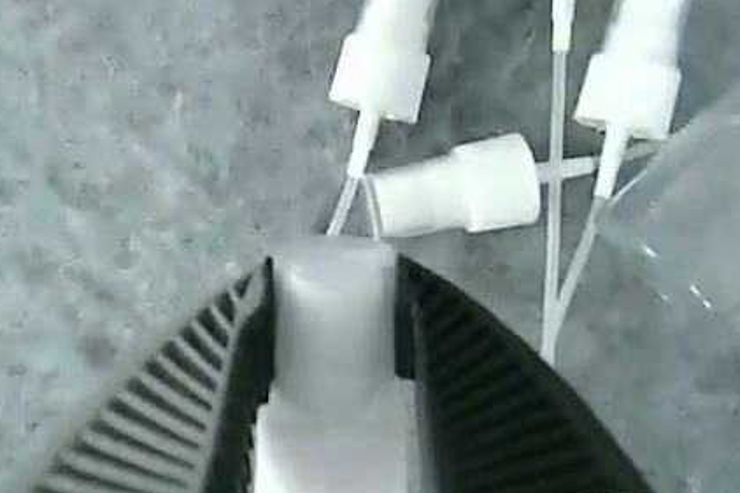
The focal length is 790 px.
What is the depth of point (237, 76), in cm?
20.2
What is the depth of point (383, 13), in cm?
18.5
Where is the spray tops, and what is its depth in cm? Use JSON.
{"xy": [390, 57], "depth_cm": 18.3}
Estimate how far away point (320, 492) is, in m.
0.13
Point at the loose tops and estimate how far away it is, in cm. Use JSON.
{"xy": [460, 186], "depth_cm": 18.2}
